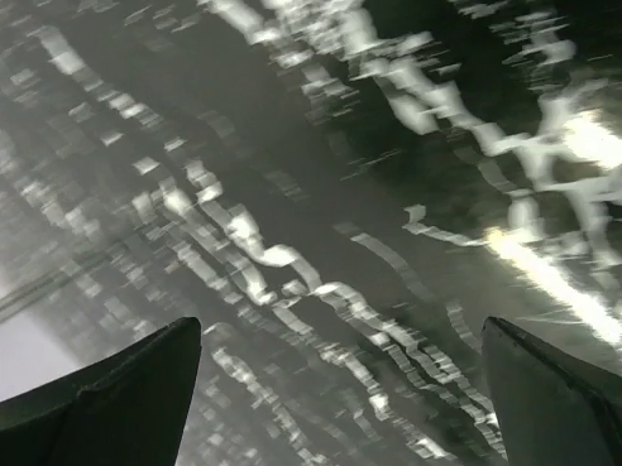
What's the range from the camera to the spot at pixel (395, 145) in centimetres? Tell me briefly.

Roughly 18.4cm.

How far from the camera would you say the spot at pixel (185, 10) is in centimetres? Tell me briefly.

Depth: 22.7cm.

What's the distance from my viewpoint to the spot at pixel (291, 192) in centimetres? Tell me briefly.

Roughly 24.1cm from the viewpoint.

which one is more distant the spot at pixel (186, 177) or the spot at pixel (506, 248)
Answer in a sentence.

It would be the spot at pixel (186, 177).

Estimate depth: the spot at pixel (432, 39). [centimetres] Tell me briefly.

Roughly 15.4cm.

Can you tell how far the spot at pixel (358, 92) is from the camera in centimetres? Tell me briefly.

Maybe 18.4cm.

Tell me the distance between the spot at pixel (395, 145) and the spot at pixel (358, 92). [centimetres] Answer in a sentence.

That's roughly 2.3cm.

Could you work out the distance between the spot at pixel (432, 39) and the spot at pixel (185, 10) in centimetres? Tell me briefly.

roughly 12.4cm

